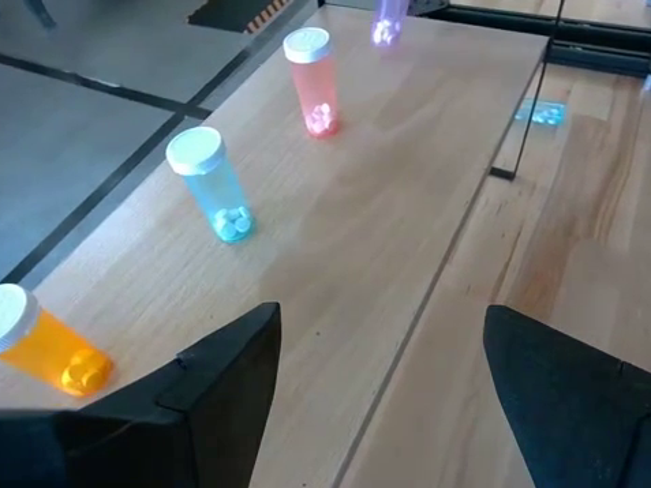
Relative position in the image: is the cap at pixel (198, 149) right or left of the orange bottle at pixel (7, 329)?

right

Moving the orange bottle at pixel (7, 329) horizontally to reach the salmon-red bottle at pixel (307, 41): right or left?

right

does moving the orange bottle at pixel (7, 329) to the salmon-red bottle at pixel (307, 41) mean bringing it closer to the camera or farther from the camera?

farther

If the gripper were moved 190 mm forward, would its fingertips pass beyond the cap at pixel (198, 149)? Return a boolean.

true

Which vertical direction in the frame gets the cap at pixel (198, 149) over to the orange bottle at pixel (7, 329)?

down

